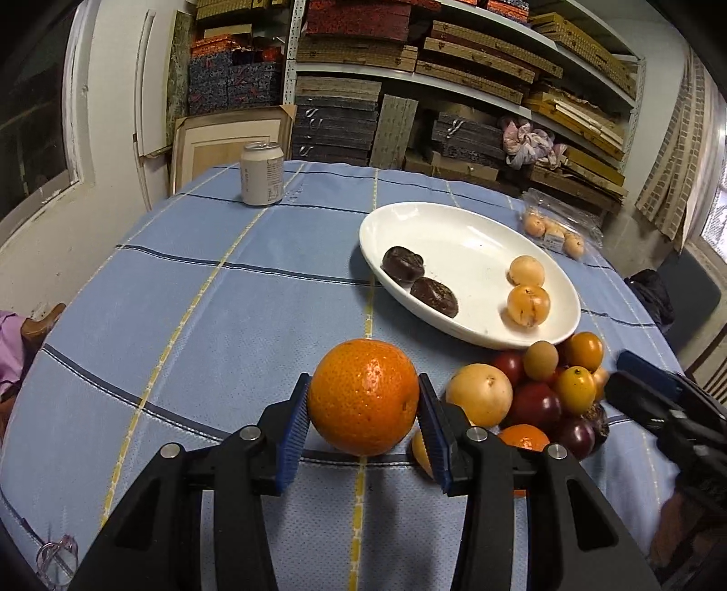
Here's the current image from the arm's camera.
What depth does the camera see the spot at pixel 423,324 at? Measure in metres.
0.239 metres
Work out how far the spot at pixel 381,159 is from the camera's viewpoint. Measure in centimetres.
123.2 centimetres
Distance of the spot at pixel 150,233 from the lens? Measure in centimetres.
27.8 centimetres
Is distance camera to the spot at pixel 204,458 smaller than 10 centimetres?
Yes
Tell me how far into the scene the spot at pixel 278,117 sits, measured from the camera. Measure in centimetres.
99.9 centimetres
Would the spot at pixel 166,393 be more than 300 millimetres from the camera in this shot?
No
